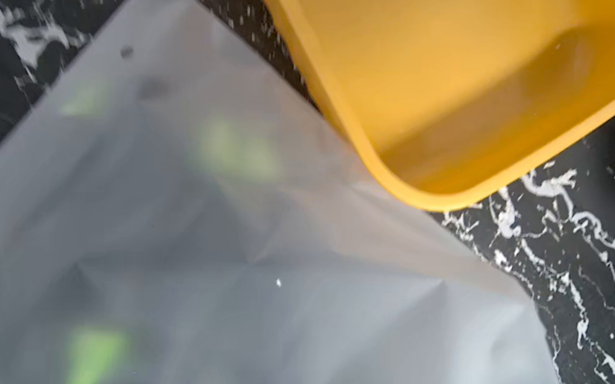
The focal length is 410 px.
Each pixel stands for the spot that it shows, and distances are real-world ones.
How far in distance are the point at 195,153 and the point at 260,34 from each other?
8.5 cm

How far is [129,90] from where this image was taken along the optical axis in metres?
0.262

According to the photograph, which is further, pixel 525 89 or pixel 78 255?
pixel 525 89

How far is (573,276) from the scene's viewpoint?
30.9 cm

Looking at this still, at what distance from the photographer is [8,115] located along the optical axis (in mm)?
247

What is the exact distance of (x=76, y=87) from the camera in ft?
0.840

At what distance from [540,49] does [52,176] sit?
34.1 cm

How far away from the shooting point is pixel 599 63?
0.972 ft

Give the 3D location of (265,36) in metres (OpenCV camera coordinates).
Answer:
(-0.026, -0.094, 0.283)

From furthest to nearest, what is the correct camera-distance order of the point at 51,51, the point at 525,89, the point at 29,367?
the point at 525,89 → the point at 51,51 → the point at 29,367

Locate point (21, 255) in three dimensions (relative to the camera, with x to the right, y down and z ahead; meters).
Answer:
(-0.159, 0.035, 0.238)

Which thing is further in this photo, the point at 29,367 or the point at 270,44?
the point at 270,44

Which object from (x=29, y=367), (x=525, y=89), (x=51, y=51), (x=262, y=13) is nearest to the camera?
(x=29, y=367)

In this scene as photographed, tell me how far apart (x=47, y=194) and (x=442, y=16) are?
0.277 metres

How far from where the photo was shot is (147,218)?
0.253 meters

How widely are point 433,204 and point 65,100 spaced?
216 millimetres

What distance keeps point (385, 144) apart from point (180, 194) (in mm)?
136

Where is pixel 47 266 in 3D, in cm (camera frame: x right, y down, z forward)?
(-14.6, 4.0, 24.0)

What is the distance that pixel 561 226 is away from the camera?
312 mm

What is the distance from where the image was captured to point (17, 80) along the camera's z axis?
0.822 feet

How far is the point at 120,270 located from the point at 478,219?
0.794 ft

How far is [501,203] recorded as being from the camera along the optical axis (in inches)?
11.93
